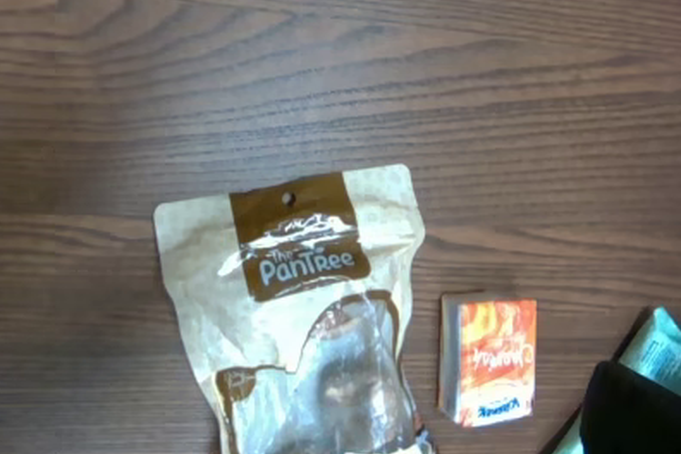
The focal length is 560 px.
(1) side-to-side offset of the packet at 487,329 from fingertips
A rough figure will do.
Solution: Right: 13 centimetres.
(2) Please tell me the depth of the packet at 487,329 as seen from the camera. A rough figure will do.
Solution: Approximately 33 centimetres.
(3) Could you estimate how far the beige PanTree pouch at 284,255 is from the fingertips of the gripper? A rough figure will do.
Solution: Approximately 21 centimetres.
